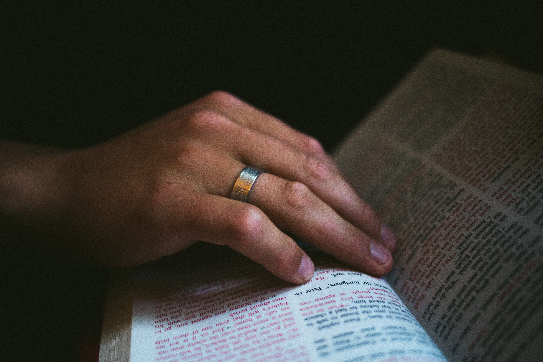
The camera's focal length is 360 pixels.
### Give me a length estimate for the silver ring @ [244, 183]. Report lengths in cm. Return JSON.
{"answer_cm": 1.9}

